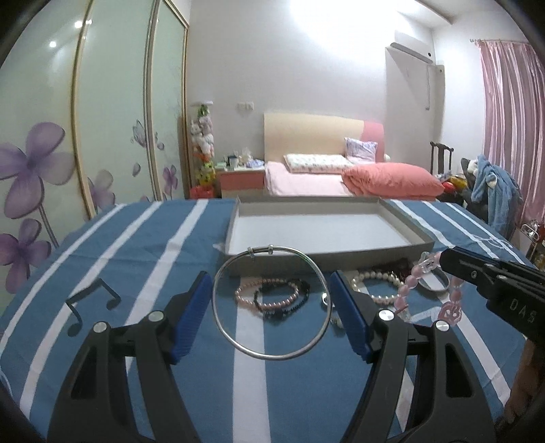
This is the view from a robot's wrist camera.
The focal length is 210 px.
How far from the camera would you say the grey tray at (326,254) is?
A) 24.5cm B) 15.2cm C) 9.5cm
A) 24.5cm
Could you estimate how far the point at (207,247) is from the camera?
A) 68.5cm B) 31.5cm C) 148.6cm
B) 31.5cm
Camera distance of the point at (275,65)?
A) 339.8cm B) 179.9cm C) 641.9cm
B) 179.9cm
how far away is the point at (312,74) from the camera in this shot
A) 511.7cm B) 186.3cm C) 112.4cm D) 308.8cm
B) 186.3cm
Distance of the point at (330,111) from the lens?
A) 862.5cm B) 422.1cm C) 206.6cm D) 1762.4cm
C) 206.6cm
